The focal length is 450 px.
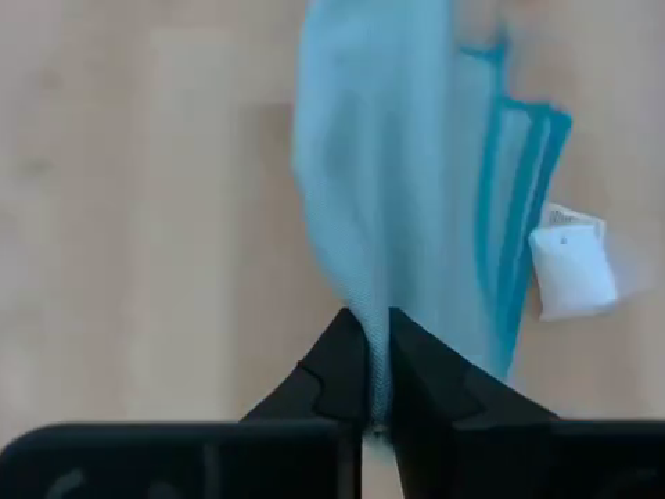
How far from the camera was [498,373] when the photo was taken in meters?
0.23

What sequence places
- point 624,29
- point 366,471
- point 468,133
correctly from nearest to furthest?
1. point 366,471
2. point 468,133
3. point 624,29

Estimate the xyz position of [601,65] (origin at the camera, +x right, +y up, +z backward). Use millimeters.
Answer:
(160, 109, -266)

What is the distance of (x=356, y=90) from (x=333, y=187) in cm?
4.0

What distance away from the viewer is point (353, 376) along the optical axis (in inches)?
2.78

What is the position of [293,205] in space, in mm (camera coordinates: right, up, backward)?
(-21, 23, -241)

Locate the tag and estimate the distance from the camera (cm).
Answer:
(572, 261), 23.1 cm

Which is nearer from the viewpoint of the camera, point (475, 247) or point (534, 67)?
point (475, 247)

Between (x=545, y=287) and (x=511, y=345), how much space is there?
0.04m

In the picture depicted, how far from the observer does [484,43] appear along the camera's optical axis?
0.27 m

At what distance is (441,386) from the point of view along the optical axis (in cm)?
6.7

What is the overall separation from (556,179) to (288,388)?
23.2 centimetres

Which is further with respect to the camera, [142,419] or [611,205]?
[611,205]

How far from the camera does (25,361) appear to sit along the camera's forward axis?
0.22 meters

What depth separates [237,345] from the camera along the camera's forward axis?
224 millimetres

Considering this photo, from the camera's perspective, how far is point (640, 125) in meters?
0.26

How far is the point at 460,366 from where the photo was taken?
2.91 inches

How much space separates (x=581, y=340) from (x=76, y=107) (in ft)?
0.98
